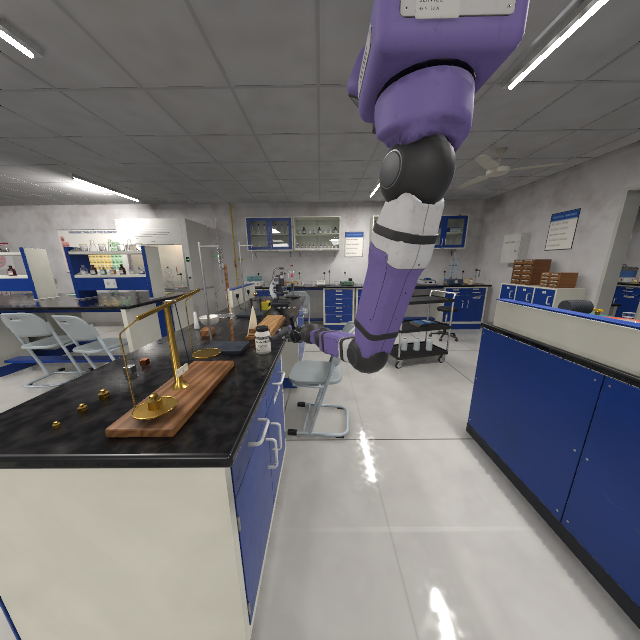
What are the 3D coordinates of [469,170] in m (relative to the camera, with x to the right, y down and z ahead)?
(2.014, -2.014, 3.131)

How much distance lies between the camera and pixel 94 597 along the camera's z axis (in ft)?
2.219

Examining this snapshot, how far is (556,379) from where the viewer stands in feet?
3.728

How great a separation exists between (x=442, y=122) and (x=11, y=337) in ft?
15.944

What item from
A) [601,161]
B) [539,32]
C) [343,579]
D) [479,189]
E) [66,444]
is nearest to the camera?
[66,444]

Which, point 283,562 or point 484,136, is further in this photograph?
point 484,136

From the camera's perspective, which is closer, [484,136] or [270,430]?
[270,430]

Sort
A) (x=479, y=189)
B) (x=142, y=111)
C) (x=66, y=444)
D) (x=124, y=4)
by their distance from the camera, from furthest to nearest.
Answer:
1. (x=479, y=189)
2. (x=142, y=111)
3. (x=124, y=4)
4. (x=66, y=444)

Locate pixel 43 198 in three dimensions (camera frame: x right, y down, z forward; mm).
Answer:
(-4997, -2196, 4200)

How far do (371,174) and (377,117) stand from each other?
11.184 ft

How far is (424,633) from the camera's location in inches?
33.41

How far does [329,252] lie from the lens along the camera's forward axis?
4.856 meters

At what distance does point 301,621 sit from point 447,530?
77.6 cm

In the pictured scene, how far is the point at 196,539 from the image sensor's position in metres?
0.623

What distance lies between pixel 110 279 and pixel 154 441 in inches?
134.05

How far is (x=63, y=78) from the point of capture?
5.015 feet

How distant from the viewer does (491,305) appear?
176.93 inches

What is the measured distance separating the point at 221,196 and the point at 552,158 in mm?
4787

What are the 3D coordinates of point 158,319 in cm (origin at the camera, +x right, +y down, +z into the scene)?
(-208.9, -0.6, 300.6)

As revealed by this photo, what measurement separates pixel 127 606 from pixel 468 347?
422.3 cm

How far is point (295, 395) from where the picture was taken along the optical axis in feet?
7.867

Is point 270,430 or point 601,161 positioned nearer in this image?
point 270,430

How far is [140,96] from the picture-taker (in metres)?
1.698
